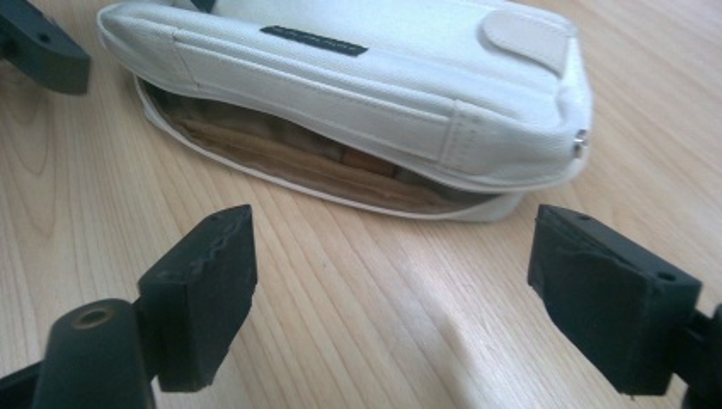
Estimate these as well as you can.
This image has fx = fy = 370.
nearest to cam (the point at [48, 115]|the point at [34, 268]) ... The point at [34, 268]
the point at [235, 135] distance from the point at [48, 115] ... 11.6 centimetres
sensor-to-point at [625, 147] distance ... 18.8 centimetres
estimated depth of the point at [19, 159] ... 19.3 centimetres
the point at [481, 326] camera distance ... 14.8 centimetres
